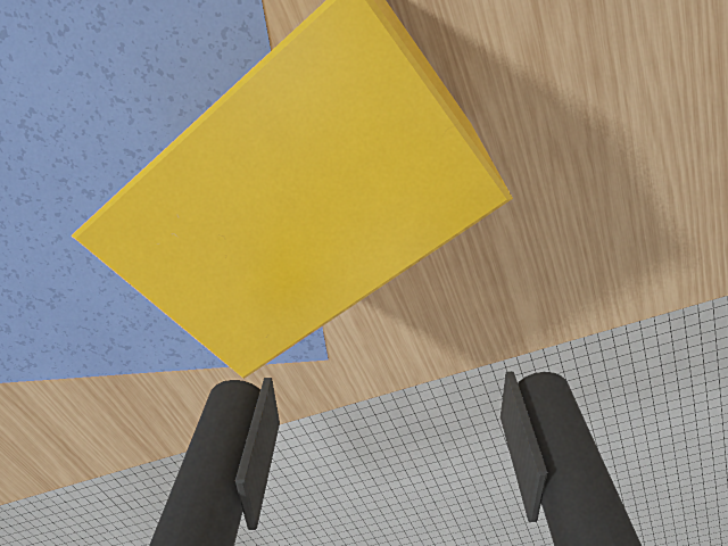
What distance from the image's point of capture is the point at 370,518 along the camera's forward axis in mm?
1355

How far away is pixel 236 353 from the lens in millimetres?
120

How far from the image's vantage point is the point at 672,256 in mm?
171

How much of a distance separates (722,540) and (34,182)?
177.8 centimetres

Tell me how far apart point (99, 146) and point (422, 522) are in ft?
4.609

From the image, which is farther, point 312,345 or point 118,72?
point 312,345

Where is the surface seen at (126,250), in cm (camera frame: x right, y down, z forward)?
(-4.8, -0.4, 10.8)

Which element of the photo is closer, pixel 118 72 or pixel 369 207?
pixel 369 207

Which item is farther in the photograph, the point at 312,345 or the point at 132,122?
the point at 312,345

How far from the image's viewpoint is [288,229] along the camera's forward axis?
0.104 meters

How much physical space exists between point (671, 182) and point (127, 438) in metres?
0.228

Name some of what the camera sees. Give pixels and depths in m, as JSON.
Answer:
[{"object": "block", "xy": [300, 189], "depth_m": 0.100}]

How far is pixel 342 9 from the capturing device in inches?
3.31

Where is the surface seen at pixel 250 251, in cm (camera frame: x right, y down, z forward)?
(-2.3, -0.4, 10.7)

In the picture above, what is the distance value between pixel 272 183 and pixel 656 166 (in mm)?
123

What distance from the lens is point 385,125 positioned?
0.093 meters

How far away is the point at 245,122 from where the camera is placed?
9.4 centimetres

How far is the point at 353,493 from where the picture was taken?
1307 mm
